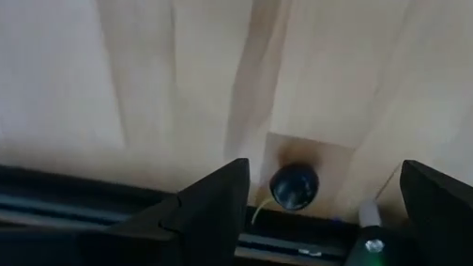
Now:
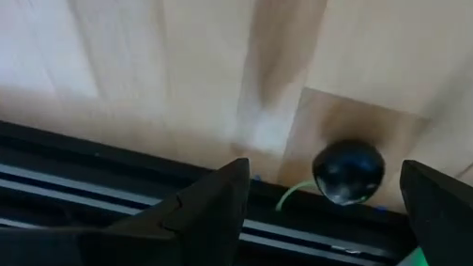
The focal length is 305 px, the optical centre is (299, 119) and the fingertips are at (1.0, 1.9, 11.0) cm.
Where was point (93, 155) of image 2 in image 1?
[115, 192]
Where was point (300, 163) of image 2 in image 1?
[263, 186]
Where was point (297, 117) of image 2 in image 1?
[264, 152]
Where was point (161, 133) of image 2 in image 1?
[168, 171]
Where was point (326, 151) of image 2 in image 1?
[280, 172]
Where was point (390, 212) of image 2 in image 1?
[342, 222]
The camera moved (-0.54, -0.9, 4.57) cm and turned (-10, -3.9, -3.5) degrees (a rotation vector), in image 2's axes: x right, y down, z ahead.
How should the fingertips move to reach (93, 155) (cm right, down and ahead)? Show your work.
Match in image 1: (115, 192)
Lens distortion: small
With the camera's turn undone = (115, 192) rotated by (10, 3.9, 3.5) degrees = (144, 126)
Disparity in x = 144 - 93 = 51 px
Pixels from centre = 144 - 299 = -155 px
Depth = (focal length × move right - pixels from centre × move ahead) / disparity = (305 × (-0.54) - (-155) × 4.57) / 51 = (-164.7 - (-708.35)) / 51 = 543.65 / 51 = 10.7 cm
Right of the camera ≈ -7.4 cm
Down from the camera ≈ 1.3 cm
From the fingertips = (right, down, depth) - fingertips = (-7.4, 1.3, 10.7) - (1.0, 1.9, 11.0) = (-8.4, -0.6, -0.3) cm
Would closing now pinch that exact spot? no
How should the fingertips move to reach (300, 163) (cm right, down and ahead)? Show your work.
Match in image 1: (263, 186)
Lens distortion: small
With the camera's turn undone = (263, 186) rotated by (10, 3.9, 3.5) degrees = (282, 130)
Disparity in y = 130 - 163 = -33 px
Pixels from centre = 130 - 119 = 11 px
Depth = (focal length × move down - pixels from centre × move ahead) / disparity = (305 × (-0.9) - 11 × 4.57) / (-33) = (-274.5 - 50.27) / (-33) = -324.77 / (-33) = 9.8 cm
Right of the camera = (x - centre x) × depth / focal length = (300 - 299) × 9.8 / 305 = 0.0 cm
Down from the camera = (y - centre y) × depth / focal length = (163 - 119) × 9.8 / 305 = 1.4 cm
From the fingertips = (right, down, depth) - fingertips = (0.0, 1.4, 9.8) - (1.0, 1.9, 11.0) = (-1.0, -0.5, -1.2) cm
Would closing now pinch that exact spot? yes
